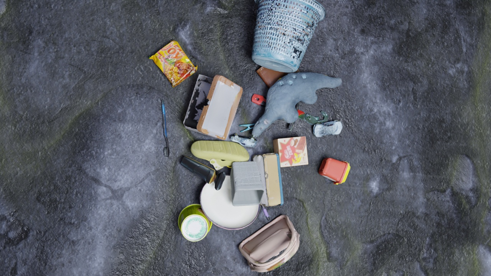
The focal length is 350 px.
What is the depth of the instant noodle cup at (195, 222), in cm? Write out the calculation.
Edges: (183, 208), (203, 238)
Actual size ~ 11.2 cm
Size in pixels = sqrt((203 - 183)**2 + (238 - 208)**2) = 36 px
Distance = focal length * actual size / size in pixels = 350 * 11.2 / 36 = 108.9 cm
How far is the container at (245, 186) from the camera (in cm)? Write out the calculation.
Edges: (247, 161), (247, 205)
Actual size ~ 13.7 cm
Size in pixels = 205 - 161 = 44 px
Distance = focal length * actual size / size in pixels = 350 * 13.7 / 44 = 109.0 cm
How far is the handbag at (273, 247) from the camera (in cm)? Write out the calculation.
Edges: (248, 263), (296, 231)
Actual size ~ 17.7 cm
Size in pixels = sqrt((296 - 248)**2 + (263 - 231)**2) = 58 px
Distance = focal length * actual size / size in pixels = 350 * 17.7 / 58 = 106.8 cm
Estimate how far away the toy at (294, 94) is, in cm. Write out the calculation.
Edges: (252, 135), (327, 75)
Actual size ~ 31.4 cm
Size in pixels = sqrt((327 - 252)**2 + (135 - 75)**2) = 96 px
Distance = focal length * actual size / size in pixels = 350 * 31.4 / 96 = 114.5 cm
